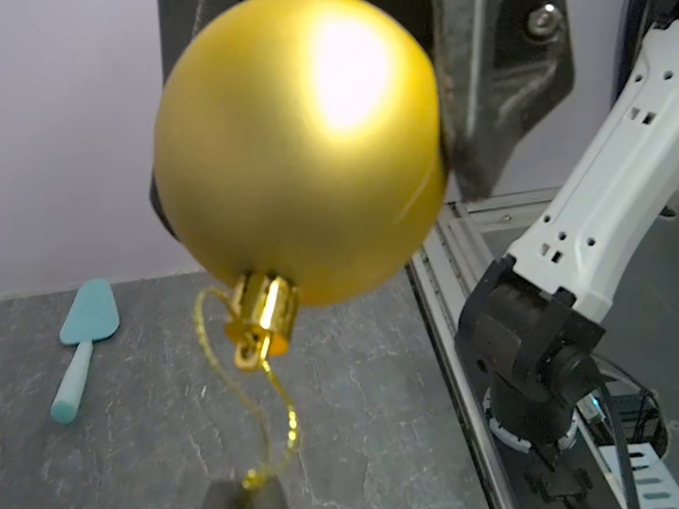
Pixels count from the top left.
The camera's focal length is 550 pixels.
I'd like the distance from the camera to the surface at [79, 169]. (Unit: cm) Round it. 65 centimeters.
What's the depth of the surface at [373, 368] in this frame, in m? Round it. 0.59 meters.
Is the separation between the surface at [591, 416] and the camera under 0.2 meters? No.
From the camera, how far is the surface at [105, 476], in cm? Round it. 50 centimeters.
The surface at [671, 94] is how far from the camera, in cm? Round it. 39 centimeters.
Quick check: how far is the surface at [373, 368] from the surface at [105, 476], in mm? 276 millimeters.
